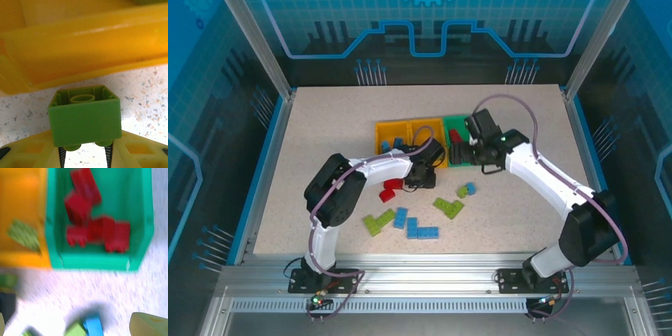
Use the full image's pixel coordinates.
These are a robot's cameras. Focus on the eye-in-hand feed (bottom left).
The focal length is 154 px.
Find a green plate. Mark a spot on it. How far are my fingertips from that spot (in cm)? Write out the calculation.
Where the fingertips would meet: at (66, 320), depth ≈ 9.3 cm
Green plate: at (22, 234), depth ≈ 24.9 cm
Ahead = object depth - fingertip depth = 24.9 - 9.3 = 15.6 cm
Right of the fingertips ≈ -6.9 cm
Down from the fingertips ≈ -8.1 cm
Distance = √(ahead² + right² + down²) = √(15.6² + (-6.9)² + (-8.1)²) = 18.9 cm
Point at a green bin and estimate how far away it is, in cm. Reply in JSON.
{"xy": [141, 226], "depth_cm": 17.3}
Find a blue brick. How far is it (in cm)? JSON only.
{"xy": [94, 328], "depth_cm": 21.1}
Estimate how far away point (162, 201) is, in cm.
23.7
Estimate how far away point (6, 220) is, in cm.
27.7
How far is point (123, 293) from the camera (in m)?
0.237
